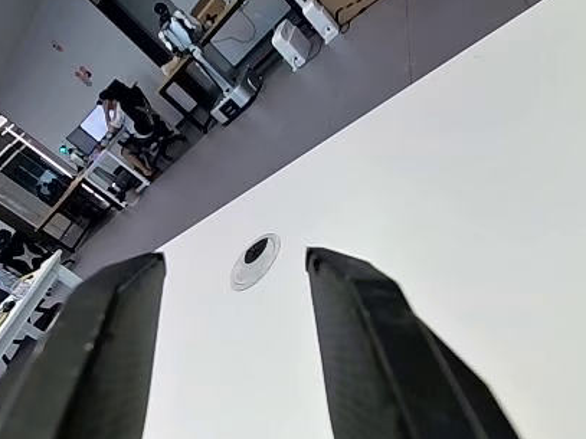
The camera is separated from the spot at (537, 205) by 26.0 cm.
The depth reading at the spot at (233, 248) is 51.5 cm.
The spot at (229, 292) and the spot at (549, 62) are 33.6 cm apart.
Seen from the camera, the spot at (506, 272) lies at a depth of 24.6 cm.
